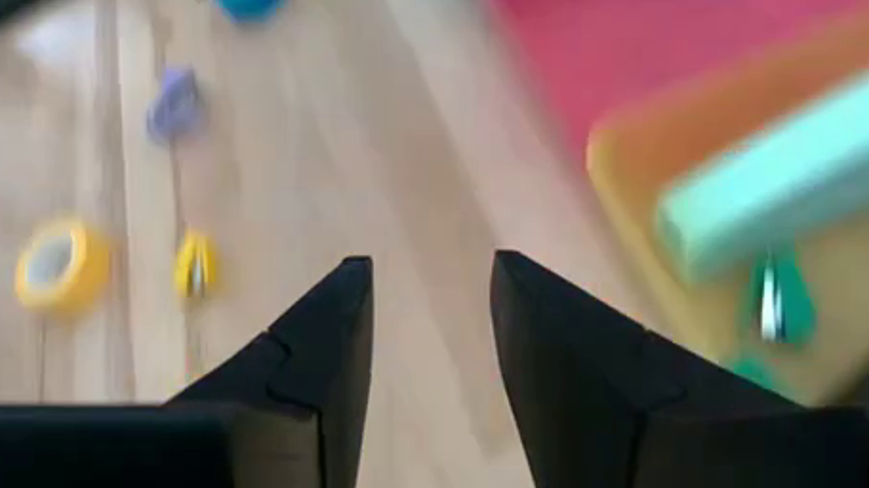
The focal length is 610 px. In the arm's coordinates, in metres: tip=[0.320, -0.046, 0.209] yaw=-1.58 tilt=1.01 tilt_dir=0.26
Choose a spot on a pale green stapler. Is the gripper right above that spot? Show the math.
Pale green stapler: at (807, 172)
Spot straight below the gripper: (572, 453)
Error right in the image ≈ 0.108 m
Error up in the image ≈ 0.085 m
Image right, in the arm's axes = (cos(yaw), sin(yaw)) = (cos(-1.58), sin(-1.58)) = (-0.009, -1.000)
Image up, in the arm's axes = (-sin(yaw), cos(yaw)) = (1.000, -0.009)
Move = error right · image right + error up · image up = 0.108 · (-0.009, -1.000) + 0.085 · (1.000, -0.009) = (0.084, -0.109) m
New position = tip + move = (0.320, -0.046) + (0.084, -0.109) = (0.404, -0.155) m
Length of the move = √(0.084² + (-0.109)²) = 0.138 m
Lined up (within 0.02 m)? 0.138 ≥ 0.02, so no
